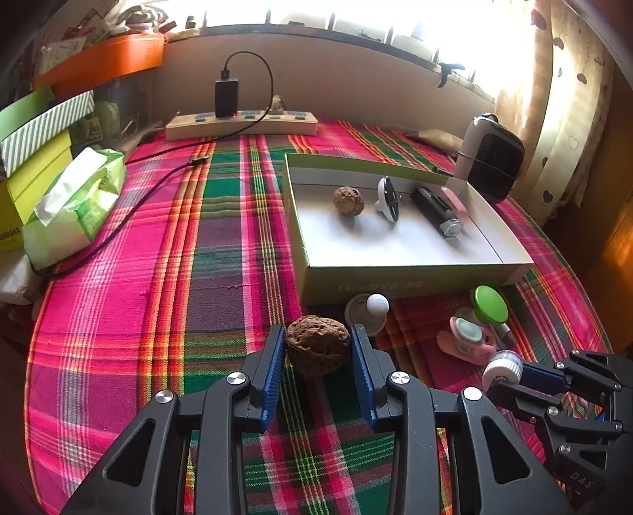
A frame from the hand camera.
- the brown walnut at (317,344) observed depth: 10.3cm
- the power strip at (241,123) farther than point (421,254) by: 11.7cm
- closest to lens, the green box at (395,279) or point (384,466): point (384,466)
